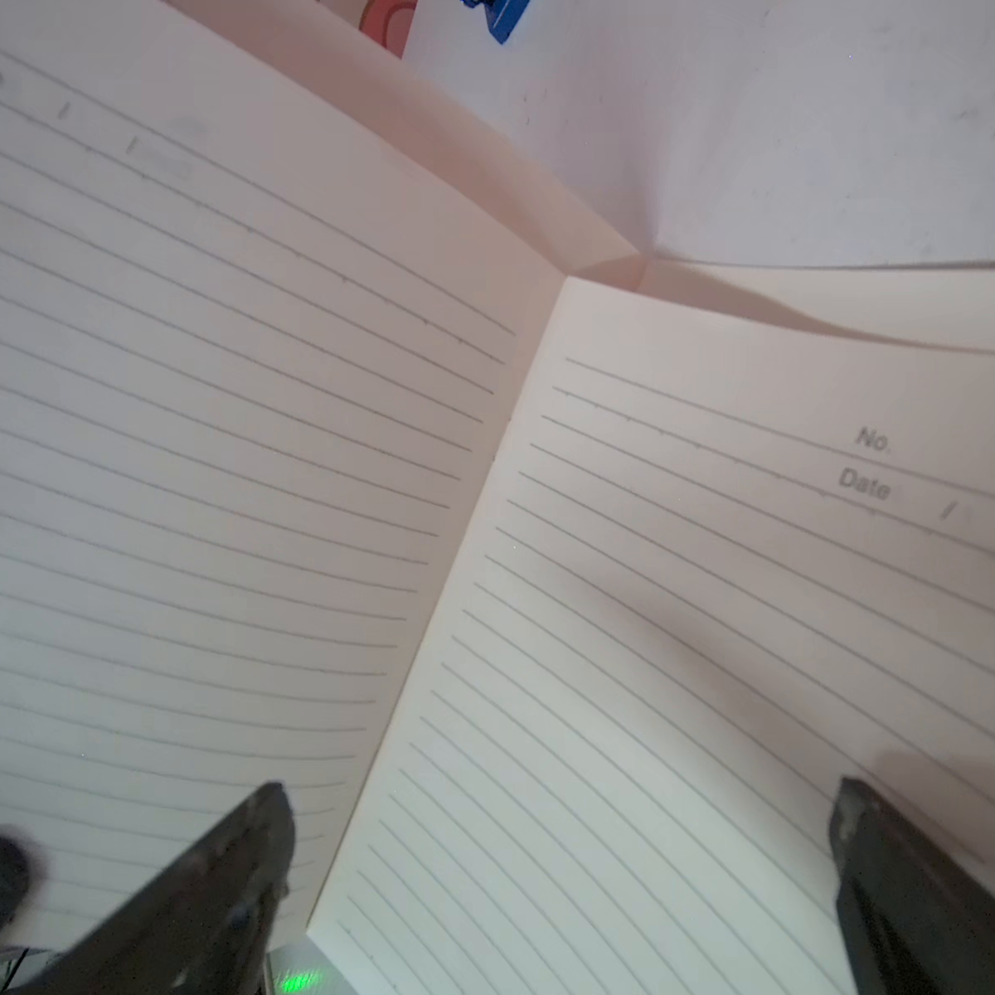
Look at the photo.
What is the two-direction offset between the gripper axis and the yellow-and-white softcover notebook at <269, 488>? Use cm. 7.8 cm to the left, then 2.6 cm up
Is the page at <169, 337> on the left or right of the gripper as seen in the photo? Left
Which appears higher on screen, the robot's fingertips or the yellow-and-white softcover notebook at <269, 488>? The yellow-and-white softcover notebook at <269, 488>
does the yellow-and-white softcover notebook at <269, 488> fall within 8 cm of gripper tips Nope
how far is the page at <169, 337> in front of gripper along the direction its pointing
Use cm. 6.5 cm
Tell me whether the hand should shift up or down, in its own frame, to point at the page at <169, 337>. Up
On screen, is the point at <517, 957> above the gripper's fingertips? Nope
